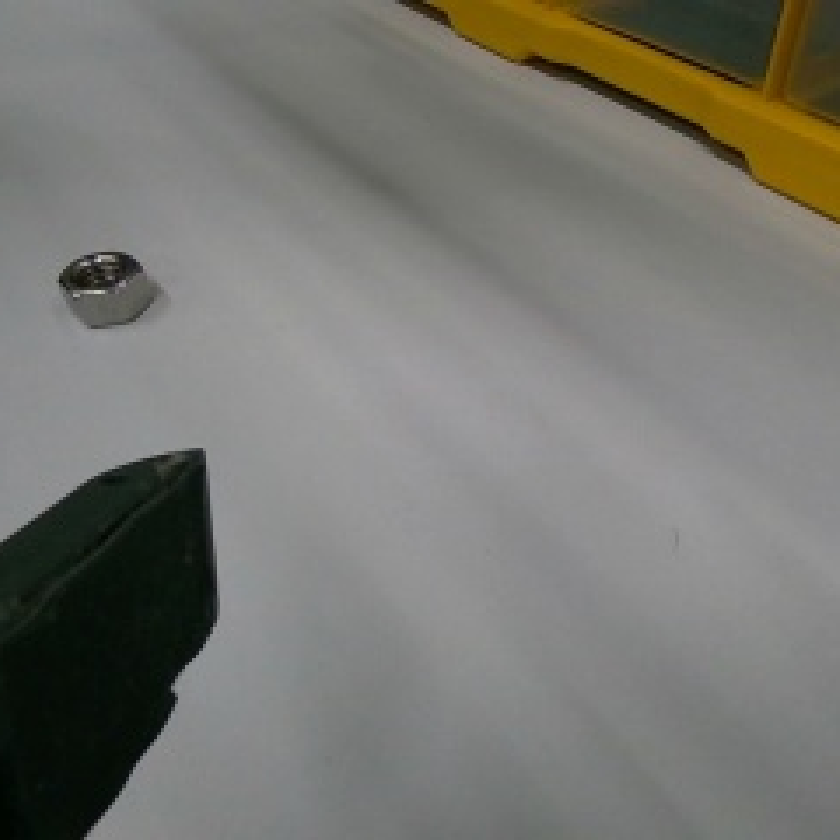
What gripper opening do I need for the nut located at (106, 285)?
A) 47 millimeters
B) 22 millimeters
Answer: B) 22 millimeters
depth of the nut located at (106, 285)
A) 835 millimeters
B) 217 millimeters
C) 425 millimeters
D) 1638 millimeters
Answer: B) 217 millimeters
